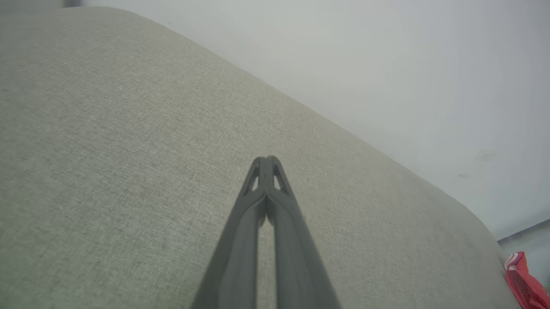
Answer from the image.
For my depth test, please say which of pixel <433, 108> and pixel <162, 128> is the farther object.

Pixel <433, 108> is more distant.

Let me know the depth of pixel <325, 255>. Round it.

About 21cm from the camera.

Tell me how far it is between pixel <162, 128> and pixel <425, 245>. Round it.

I'd say 39cm.

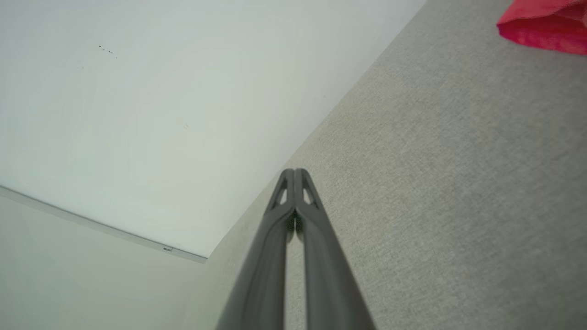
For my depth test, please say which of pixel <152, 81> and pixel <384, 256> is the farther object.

Pixel <152, 81> is more distant.

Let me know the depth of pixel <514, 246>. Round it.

About 12cm from the camera.

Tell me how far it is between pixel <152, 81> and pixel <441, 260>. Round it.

I'd say 71cm.

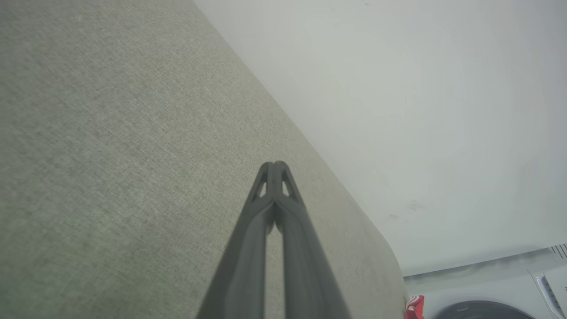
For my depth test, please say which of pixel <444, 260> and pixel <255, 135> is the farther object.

Pixel <444, 260> is more distant.

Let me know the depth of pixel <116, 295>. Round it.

About 12cm from the camera.

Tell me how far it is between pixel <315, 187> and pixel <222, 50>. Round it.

I'd say 27cm.

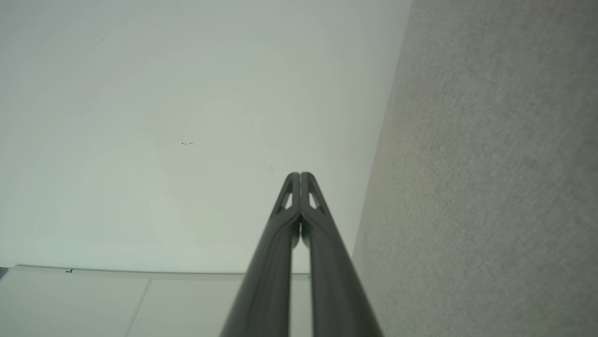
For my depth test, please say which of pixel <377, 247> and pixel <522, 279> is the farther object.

Pixel <377, 247> is more distant.

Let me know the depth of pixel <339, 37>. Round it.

About 52cm from the camera.

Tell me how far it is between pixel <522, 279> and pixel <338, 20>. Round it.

I'd say 54cm.

